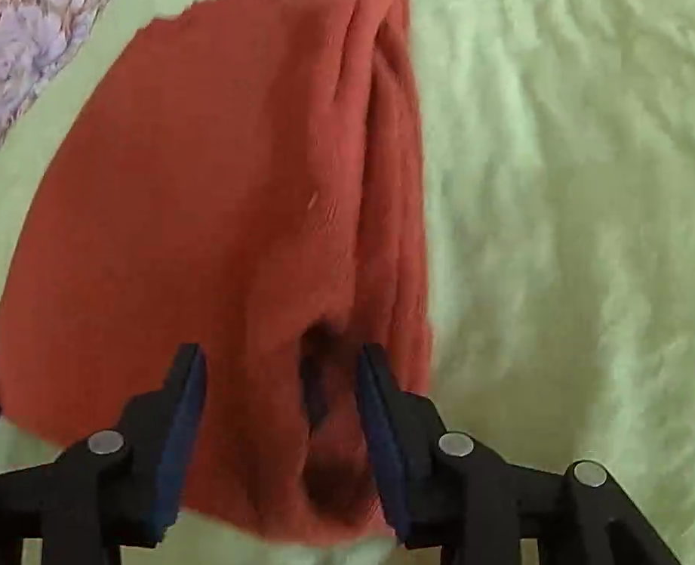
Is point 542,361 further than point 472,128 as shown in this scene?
No

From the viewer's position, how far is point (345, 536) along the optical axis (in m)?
0.119

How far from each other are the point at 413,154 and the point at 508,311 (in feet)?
0.215

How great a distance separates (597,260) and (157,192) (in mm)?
177

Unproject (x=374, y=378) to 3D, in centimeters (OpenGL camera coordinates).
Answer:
(0.6, -2.2, -10.5)

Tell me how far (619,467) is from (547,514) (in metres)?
0.047

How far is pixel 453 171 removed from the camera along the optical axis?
7.34 inches

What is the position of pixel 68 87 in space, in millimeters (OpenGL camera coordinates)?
(-334, 235, -455)

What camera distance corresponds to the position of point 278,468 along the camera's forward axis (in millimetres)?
120

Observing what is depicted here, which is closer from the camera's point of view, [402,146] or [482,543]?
[482,543]

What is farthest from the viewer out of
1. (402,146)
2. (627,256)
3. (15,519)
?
(402,146)

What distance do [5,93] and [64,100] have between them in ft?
0.563

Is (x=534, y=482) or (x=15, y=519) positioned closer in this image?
(x=15, y=519)

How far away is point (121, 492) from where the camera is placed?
0.223 ft

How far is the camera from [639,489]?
9.5 cm

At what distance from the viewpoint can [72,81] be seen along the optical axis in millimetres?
458

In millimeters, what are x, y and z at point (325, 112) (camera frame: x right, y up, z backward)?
(-7, 59, -155)

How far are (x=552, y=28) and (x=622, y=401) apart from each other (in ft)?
0.598

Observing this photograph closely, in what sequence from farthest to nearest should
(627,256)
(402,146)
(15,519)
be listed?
1. (402,146)
2. (627,256)
3. (15,519)

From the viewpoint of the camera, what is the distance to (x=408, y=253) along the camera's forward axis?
147 mm

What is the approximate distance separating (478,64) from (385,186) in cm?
10.6

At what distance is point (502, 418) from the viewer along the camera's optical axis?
0.131 m

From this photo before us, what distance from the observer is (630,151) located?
0.144m
